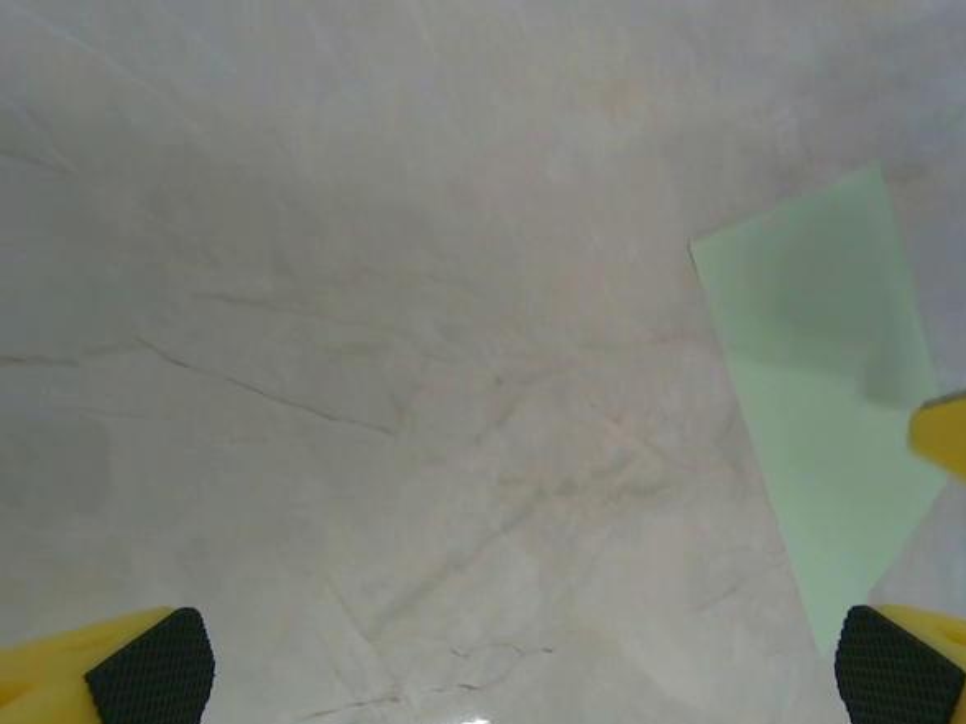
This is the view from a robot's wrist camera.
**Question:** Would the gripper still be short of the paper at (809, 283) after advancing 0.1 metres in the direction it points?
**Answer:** yes

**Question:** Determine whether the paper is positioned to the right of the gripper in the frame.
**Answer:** yes

